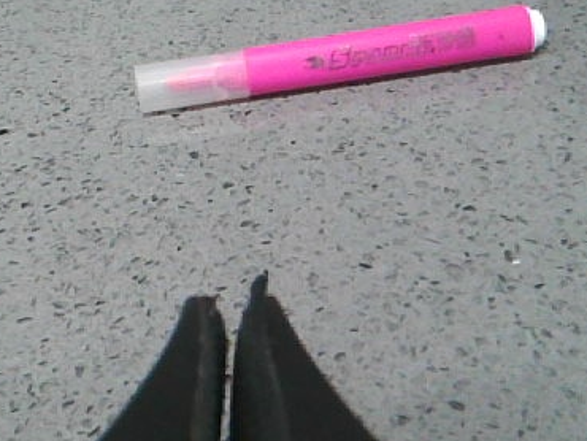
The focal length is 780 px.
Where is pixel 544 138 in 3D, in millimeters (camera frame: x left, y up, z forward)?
(-70, 23, 226)

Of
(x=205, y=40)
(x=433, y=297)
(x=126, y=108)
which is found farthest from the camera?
(x=205, y=40)

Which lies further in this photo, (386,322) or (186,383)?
(386,322)

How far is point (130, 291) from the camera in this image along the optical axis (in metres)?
0.19

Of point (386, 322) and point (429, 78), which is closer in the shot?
point (386, 322)

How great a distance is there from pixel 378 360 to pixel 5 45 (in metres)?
0.19

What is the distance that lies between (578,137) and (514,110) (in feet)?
0.07

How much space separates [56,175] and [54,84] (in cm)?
5.2

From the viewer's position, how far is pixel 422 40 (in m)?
0.25

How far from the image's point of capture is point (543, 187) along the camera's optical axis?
0.21 metres

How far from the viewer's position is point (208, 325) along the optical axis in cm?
10.2

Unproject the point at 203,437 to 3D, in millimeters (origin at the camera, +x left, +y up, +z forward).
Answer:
(9, -21, 79)

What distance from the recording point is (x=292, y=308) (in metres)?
0.18

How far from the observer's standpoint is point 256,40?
278 mm

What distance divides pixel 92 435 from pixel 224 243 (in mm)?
58

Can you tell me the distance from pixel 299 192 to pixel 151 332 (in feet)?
0.19

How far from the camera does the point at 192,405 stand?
0.08 m

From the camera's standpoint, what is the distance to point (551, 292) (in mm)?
184

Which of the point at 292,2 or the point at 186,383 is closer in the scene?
the point at 186,383

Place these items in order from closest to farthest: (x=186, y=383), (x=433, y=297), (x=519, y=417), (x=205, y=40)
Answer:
(x=186, y=383) → (x=519, y=417) → (x=433, y=297) → (x=205, y=40)

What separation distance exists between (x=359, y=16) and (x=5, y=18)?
5.54 inches

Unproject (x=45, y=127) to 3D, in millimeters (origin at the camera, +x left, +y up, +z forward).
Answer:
(78, 29, 241)

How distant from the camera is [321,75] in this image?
0.24 metres
